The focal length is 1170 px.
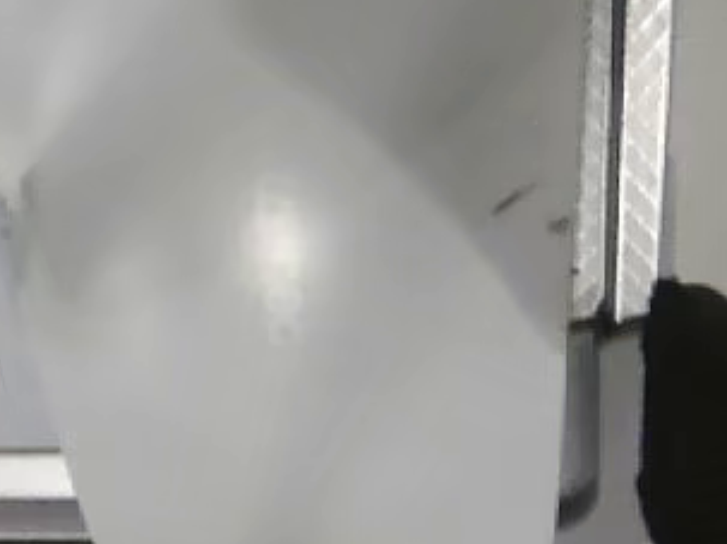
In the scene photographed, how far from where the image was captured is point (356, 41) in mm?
121

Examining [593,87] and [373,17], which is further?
[593,87]

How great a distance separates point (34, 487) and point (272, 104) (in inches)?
4.82

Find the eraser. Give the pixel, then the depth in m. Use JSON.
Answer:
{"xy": [286, 68], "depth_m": 0.123}

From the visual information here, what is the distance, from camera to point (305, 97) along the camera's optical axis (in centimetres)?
12.5

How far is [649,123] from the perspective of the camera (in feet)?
0.548

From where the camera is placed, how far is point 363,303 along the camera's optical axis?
0.140 m

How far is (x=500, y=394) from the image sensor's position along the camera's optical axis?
0.482 feet

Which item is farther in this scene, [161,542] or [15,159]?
[161,542]

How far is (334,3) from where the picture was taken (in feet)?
0.389

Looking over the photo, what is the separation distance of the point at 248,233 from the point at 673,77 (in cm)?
6.9

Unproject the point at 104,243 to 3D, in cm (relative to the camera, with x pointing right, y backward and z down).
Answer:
(-3.0, -13.7, -0.3)

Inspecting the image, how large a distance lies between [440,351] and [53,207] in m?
0.049

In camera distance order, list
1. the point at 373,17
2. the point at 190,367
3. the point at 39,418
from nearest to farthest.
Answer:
the point at 373,17 → the point at 190,367 → the point at 39,418

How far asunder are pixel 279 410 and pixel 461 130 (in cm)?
4.7

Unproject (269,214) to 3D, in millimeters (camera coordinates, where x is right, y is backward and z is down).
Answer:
(-11, -133, -6)

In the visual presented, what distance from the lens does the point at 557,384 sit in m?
0.146

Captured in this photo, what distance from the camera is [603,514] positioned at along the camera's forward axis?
8.23 inches
